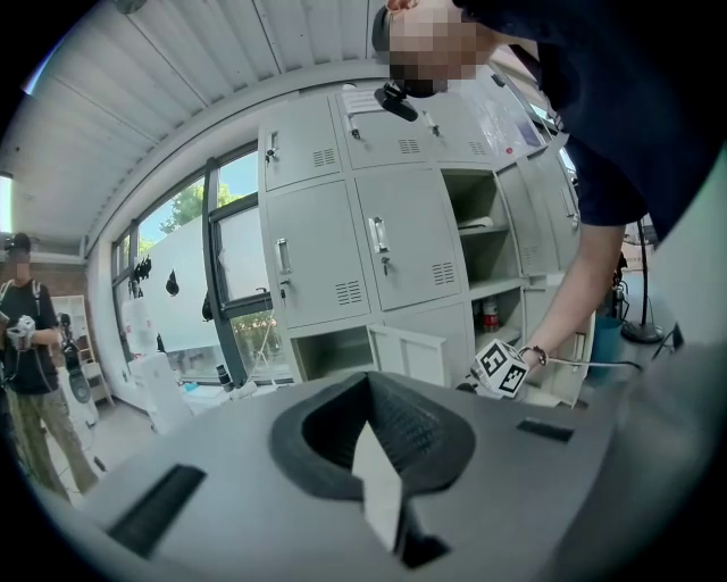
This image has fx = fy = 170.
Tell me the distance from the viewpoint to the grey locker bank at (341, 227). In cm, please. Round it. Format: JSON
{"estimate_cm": 47}
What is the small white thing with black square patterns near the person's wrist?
It is a cube covered in black-and-white printed markers, like those used for tracking.
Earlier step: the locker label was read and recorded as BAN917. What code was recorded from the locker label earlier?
The recorded locker label code was BAN917.
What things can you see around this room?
I can see metal lockers, tall windows, two people, a cube with black-and-white markers, and part of a dark gripper in front.
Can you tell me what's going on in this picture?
A fisheye view shows a person in a dark short-sleeved top leaning over beside a bank of grey lockers, with another person standing off to the left near the windows.
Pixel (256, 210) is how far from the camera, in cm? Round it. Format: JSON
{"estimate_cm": 117}
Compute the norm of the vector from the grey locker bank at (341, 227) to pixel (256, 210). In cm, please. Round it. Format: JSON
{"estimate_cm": 115}
